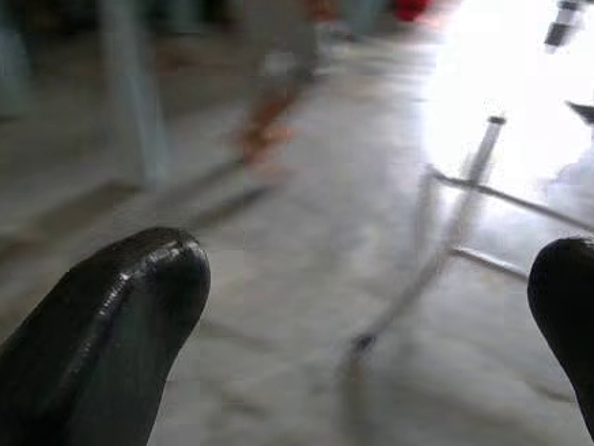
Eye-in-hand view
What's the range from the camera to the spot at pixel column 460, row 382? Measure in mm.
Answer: Approx. 926 millimeters.
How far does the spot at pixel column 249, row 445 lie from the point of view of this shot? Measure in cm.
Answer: Approx. 84.0 centimeters.
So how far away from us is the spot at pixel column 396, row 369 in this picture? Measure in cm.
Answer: Approx. 94.1 centimeters.
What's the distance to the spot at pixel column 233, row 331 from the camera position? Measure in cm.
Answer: Approx. 98.3 centimeters.
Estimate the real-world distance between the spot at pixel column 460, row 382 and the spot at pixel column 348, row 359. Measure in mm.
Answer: Approx. 194 millimeters.
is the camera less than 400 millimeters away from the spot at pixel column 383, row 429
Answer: No.
